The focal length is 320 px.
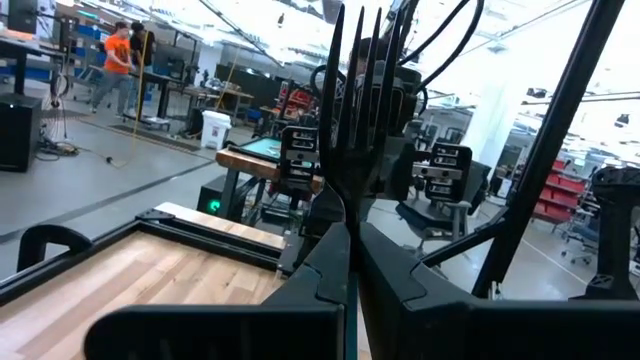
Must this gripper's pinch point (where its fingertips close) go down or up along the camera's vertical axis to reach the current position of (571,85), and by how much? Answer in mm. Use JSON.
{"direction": "up", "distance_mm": 191}

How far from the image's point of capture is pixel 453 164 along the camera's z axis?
1.078 ft

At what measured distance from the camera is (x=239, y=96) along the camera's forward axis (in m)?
5.242

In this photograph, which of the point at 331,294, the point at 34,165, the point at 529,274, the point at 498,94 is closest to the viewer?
the point at 331,294

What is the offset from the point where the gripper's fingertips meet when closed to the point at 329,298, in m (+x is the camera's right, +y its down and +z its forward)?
(-0.009, 0.002, -0.050)

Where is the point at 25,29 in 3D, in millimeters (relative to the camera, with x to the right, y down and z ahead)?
(-3203, -1654, 3469)

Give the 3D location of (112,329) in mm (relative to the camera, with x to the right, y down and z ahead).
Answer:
(-23, 16, 35)

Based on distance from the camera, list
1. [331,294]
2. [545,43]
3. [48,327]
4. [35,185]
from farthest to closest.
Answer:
[545,43], [35,185], [48,327], [331,294]

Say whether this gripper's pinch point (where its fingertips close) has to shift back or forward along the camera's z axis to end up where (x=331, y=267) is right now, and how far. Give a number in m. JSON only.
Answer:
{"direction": "back", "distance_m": 0.037}

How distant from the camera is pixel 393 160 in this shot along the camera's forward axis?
0.302 meters

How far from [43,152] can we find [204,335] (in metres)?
4.429

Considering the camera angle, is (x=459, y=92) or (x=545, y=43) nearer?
(x=545, y=43)

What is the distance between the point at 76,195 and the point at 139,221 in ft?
8.447

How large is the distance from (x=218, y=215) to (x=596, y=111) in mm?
5212

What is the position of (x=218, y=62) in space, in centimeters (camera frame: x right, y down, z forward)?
(-169.0, -196.1, 526.1)

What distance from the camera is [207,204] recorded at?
82.56 inches

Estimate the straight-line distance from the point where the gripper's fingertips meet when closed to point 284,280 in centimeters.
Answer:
56.9

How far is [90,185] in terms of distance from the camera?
2.912 meters

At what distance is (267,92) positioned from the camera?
5242 millimetres

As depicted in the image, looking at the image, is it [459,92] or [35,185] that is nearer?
[35,185]

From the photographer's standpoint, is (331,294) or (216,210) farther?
(216,210)

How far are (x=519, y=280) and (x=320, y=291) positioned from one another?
408.4 cm

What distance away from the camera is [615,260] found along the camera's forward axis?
0.646m

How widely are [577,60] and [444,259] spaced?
0.429 metres

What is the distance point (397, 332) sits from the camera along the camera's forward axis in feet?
0.202

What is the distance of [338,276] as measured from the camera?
6.8cm

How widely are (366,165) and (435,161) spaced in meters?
0.241
